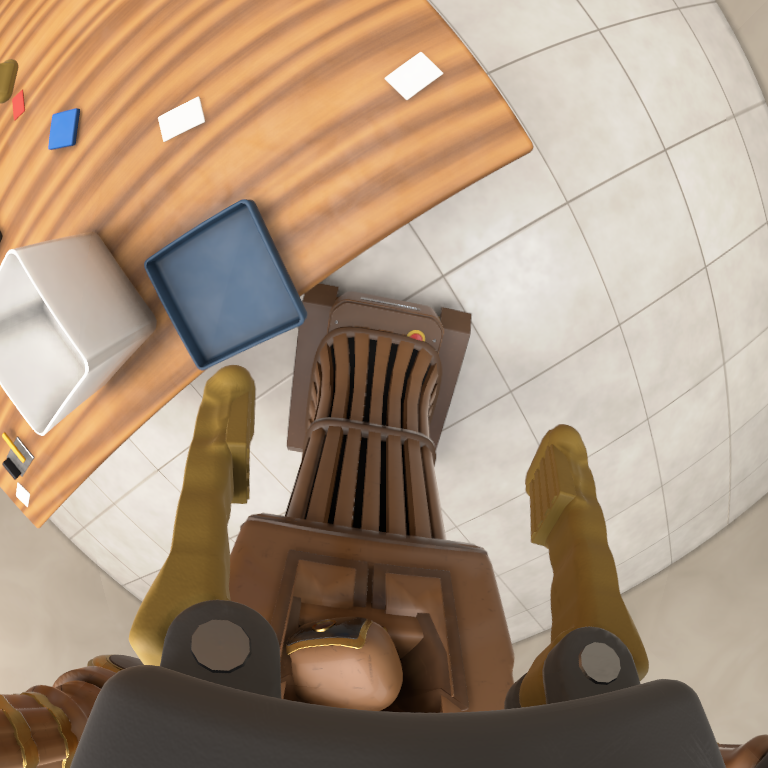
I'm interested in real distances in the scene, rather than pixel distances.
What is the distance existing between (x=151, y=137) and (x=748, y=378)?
2.124m

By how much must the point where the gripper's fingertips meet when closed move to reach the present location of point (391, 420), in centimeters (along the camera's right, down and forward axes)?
(0.9, 5.6, 63.9)

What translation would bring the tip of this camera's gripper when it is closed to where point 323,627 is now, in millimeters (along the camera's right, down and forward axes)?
(-61, 206, 171)

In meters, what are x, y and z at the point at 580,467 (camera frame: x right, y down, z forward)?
(0.064, 0.027, 0.114)

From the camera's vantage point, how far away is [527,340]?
1.174m

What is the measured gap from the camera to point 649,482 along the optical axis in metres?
1.441

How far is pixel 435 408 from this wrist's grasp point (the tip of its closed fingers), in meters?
1.007

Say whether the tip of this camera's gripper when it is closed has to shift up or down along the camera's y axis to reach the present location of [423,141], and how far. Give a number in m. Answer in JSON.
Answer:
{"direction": "up", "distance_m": 0.257}

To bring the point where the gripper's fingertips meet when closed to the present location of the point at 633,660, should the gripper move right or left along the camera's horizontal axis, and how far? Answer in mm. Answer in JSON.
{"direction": "right", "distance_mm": 41}

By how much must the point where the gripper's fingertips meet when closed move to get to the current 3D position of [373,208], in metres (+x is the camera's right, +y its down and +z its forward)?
(-0.016, -0.193, 0.230)

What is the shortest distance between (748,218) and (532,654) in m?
2.530

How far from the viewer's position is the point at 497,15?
737 mm

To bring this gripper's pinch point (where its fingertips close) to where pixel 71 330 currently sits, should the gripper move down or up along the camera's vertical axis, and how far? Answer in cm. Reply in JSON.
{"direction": "up", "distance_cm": 6.6}

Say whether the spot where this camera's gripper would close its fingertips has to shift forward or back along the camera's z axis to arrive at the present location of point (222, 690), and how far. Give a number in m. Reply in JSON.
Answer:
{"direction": "back", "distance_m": 0.102}

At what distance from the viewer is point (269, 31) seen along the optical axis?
276 millimetres

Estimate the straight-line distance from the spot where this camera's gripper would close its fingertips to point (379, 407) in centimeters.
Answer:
67.2

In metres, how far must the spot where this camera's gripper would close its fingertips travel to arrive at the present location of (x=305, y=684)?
0.303

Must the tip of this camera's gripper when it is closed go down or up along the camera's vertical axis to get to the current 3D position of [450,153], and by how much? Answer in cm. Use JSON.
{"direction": "up", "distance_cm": 24.7}

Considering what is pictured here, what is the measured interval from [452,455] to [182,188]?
1207 millimetres

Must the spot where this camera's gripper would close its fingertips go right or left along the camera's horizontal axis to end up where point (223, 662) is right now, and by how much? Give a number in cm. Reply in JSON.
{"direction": "left", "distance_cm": 2.9}
